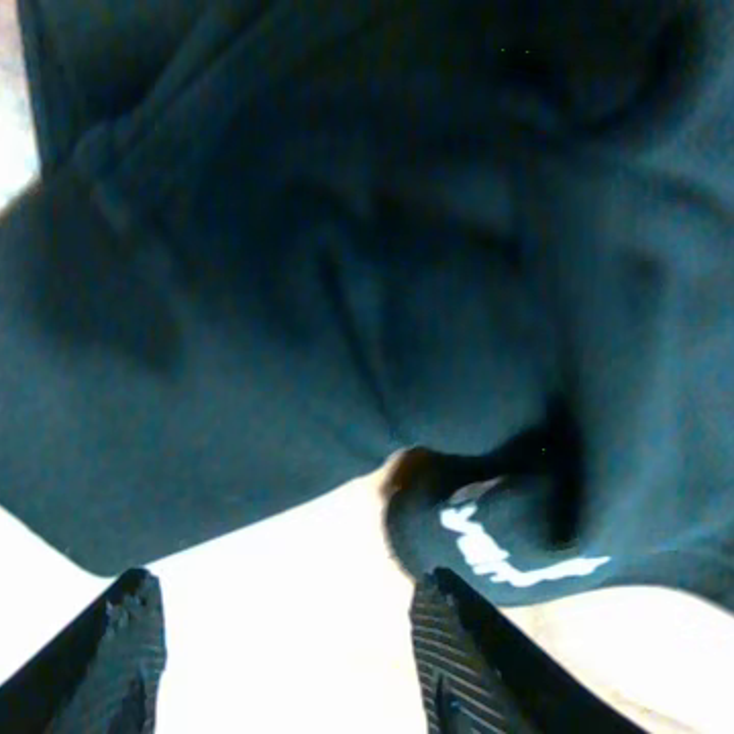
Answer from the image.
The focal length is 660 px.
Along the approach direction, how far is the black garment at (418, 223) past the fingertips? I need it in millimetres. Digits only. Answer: 62
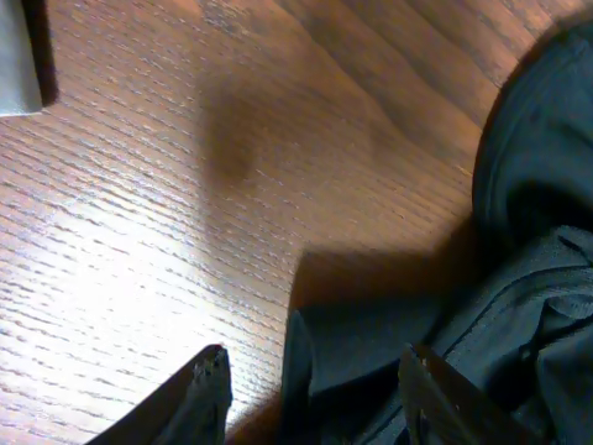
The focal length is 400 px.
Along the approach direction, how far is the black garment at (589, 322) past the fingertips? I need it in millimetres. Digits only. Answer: 63
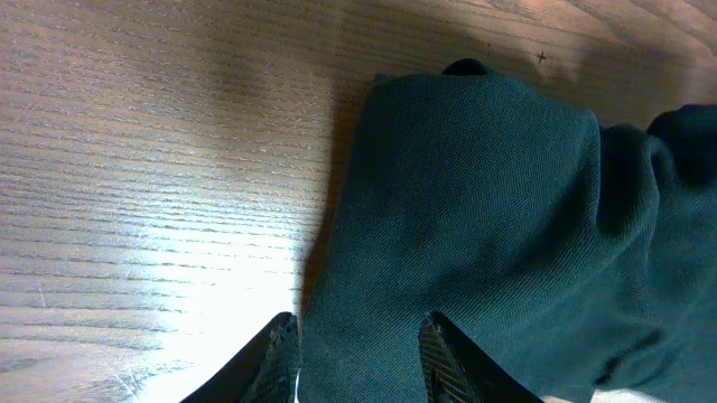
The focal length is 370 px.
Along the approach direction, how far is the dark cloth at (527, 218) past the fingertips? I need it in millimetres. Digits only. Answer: 47
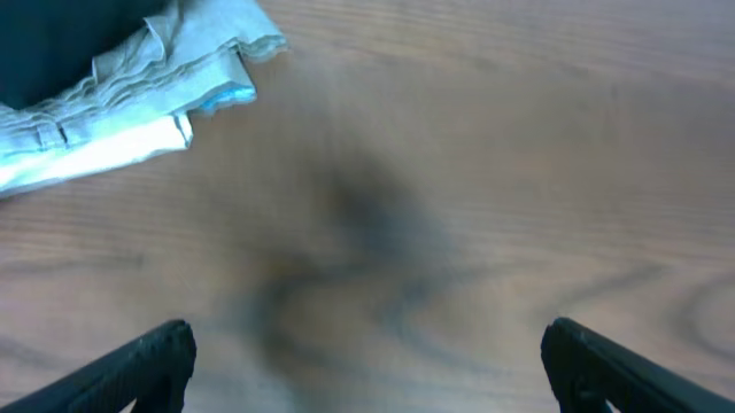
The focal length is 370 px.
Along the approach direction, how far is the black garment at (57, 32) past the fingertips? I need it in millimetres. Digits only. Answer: 180
